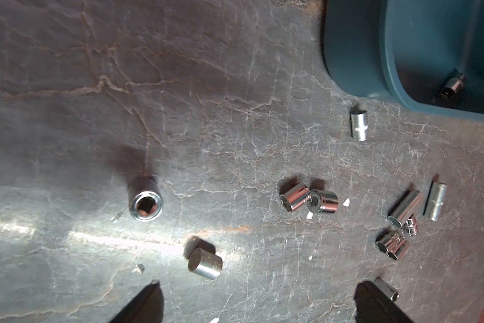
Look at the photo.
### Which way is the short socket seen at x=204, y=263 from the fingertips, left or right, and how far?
It comes to 3.7 centimeters to the left.

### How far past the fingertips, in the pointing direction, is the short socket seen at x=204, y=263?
Roughly 5.4 centimeters.

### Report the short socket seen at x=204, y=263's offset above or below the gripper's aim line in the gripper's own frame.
You'd move 4.5 centimeters down.

